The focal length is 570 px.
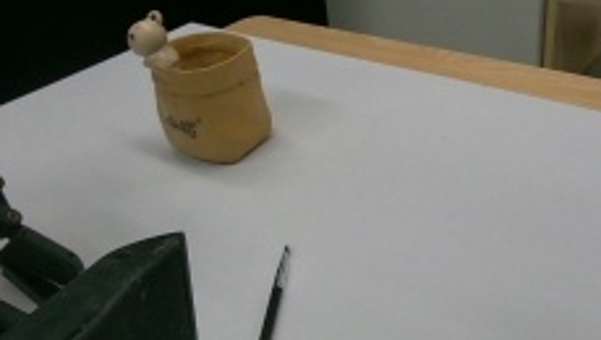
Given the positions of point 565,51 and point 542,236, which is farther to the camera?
point 565,51

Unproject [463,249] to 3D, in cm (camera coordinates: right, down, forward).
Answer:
(9.4, 4.6, 31.6)

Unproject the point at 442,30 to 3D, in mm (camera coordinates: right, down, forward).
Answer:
(418, -408, 1651)

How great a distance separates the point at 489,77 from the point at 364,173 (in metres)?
0.21

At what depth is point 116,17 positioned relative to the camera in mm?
1236

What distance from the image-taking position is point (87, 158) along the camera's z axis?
0.49 meters

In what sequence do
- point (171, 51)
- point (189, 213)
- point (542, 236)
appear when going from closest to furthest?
1. point (542, 236)
2. point (189, 213)
3. point (171, 51)

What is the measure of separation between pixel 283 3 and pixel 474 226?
1325 millimetres

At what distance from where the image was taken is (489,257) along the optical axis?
30.6cm

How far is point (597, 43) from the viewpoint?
176.4 centimetres

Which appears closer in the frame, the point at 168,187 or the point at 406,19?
the point at 168,187

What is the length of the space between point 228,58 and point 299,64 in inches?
5.68

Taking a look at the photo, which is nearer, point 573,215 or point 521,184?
point 573,215

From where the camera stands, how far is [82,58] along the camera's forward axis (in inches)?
47.37

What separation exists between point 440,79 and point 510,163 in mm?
150

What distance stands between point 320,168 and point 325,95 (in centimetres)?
12.0

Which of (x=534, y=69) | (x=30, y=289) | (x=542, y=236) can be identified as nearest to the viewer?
(x=542, y=236)

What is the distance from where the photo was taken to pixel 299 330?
29.0cm

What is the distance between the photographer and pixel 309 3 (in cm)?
163.0

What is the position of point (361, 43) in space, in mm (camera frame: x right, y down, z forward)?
(72, -143, 657)

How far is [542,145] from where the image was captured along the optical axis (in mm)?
390

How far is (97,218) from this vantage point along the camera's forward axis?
414 mm

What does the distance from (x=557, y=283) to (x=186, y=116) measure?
0.905 feet
